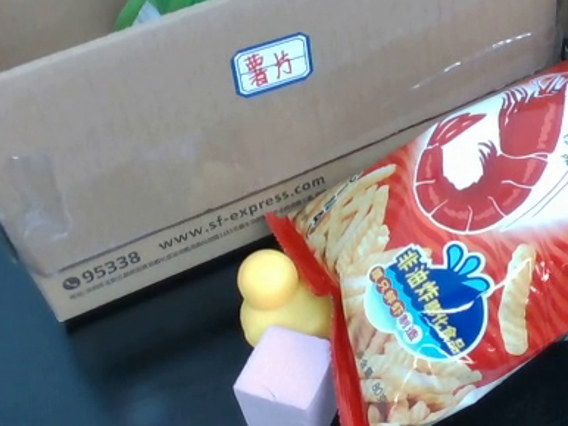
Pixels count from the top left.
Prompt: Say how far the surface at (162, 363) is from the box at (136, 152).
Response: 11.2 centimetres

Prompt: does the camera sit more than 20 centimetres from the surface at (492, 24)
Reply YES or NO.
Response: YES

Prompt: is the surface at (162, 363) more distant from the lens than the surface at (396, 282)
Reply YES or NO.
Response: YES

